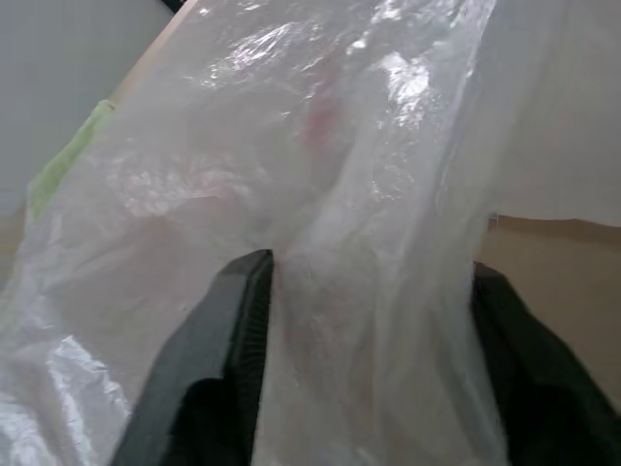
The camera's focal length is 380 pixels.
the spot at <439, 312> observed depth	0.078 metres.
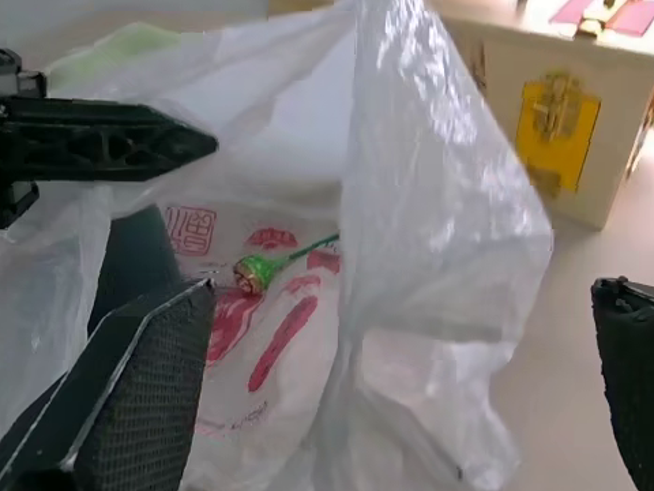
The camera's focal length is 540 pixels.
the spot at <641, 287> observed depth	0.090 metres.
